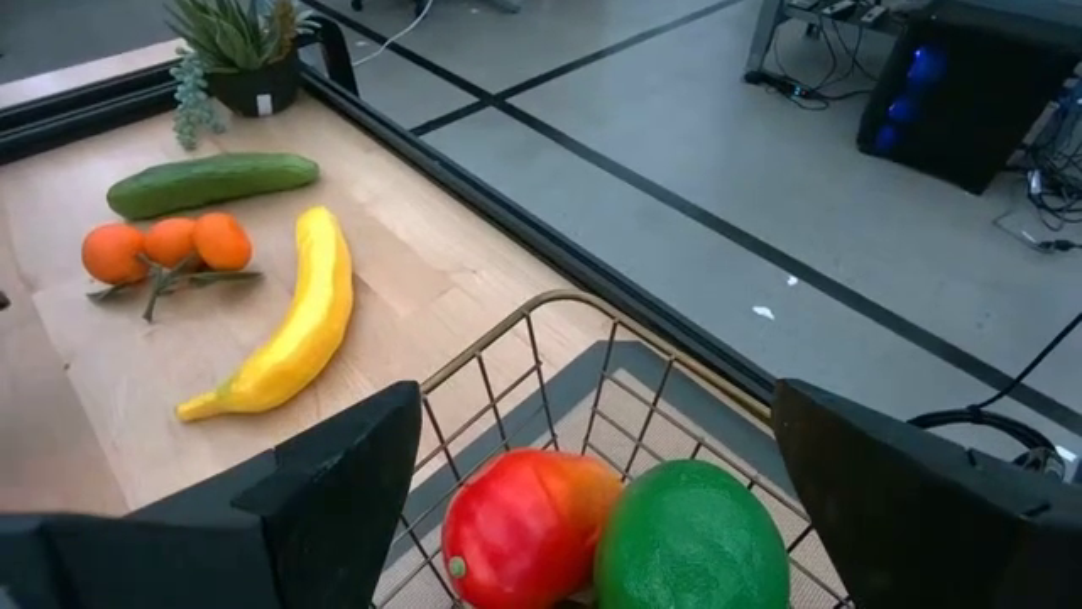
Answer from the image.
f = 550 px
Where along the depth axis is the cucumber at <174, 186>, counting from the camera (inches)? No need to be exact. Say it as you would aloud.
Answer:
Eighteen inches
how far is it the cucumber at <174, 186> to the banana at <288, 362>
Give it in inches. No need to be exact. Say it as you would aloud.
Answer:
Nine inches
